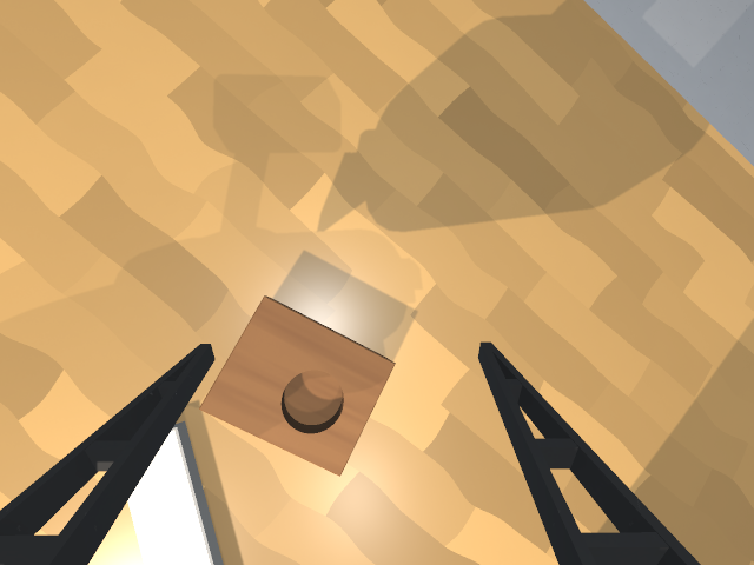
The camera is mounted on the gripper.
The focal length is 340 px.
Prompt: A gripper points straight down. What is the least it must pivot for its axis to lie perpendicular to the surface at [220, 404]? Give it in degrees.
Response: 0

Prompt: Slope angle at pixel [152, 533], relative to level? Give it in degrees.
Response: 0

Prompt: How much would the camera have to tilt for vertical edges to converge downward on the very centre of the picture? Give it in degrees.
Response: 11

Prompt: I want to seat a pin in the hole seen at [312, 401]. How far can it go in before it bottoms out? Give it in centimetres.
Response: 1.1

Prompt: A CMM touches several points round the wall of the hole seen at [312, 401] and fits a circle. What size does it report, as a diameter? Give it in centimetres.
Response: 2.5

